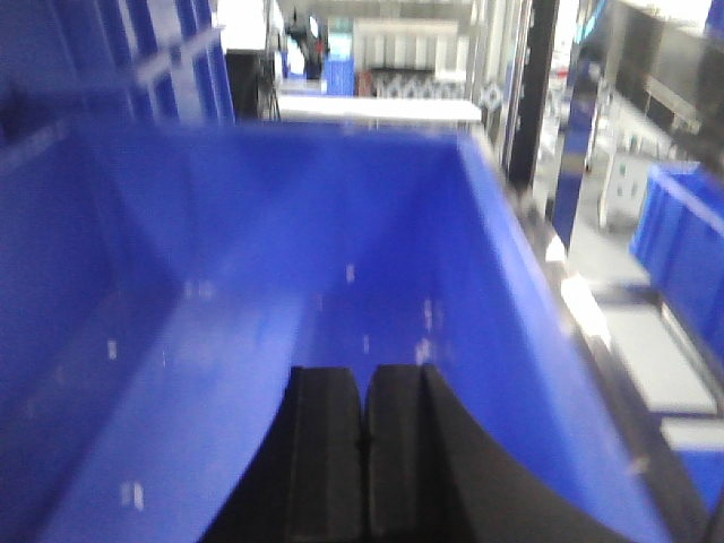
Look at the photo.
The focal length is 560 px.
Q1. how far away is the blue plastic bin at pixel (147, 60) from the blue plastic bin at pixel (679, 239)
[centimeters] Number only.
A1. 78.3

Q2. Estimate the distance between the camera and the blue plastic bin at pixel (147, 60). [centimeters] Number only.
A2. 53.9

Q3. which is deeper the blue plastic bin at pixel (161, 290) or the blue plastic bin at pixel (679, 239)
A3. blue plastic bin at pixel (679, 239)

